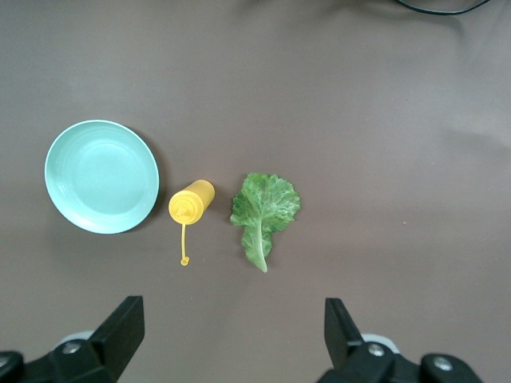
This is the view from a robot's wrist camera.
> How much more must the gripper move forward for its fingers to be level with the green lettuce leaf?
38 cm.
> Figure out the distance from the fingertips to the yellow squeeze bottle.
26 cm.
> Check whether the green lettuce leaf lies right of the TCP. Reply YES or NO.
YES.
